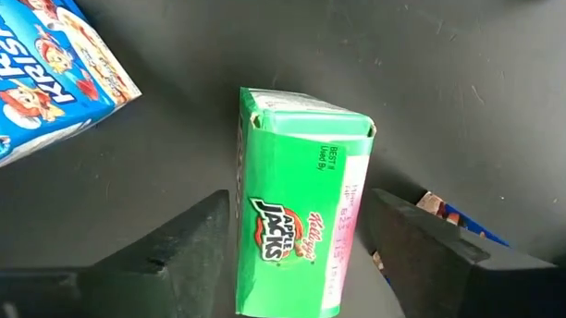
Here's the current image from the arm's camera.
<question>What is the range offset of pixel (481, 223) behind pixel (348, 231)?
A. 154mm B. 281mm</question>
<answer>A</answer>
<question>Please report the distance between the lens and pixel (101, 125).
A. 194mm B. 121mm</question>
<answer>A</answer>
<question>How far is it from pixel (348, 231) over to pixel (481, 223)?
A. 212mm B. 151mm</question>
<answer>A</answer>
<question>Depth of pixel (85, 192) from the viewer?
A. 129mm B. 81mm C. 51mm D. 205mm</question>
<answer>D</answer>
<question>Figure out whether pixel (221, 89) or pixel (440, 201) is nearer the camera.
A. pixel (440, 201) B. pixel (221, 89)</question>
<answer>B</answer>
